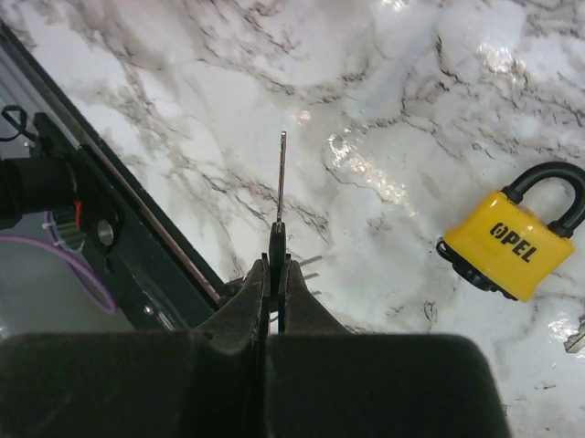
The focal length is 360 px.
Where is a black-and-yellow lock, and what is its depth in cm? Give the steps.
Location: (500, 250)
Edge pixels: (492, 193), (561, 262)
Apparent size = √((561 − 492)² + (262 − 193)²) = 98 px
True size ≈ 4.3 cm
Distance from the camera = focal length × true size ÷ apparent size = 360 × 4.3 ÷ 98 = 15.8 cm
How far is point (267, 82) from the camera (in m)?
0.256
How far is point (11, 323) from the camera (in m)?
0.675
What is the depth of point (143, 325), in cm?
40.8
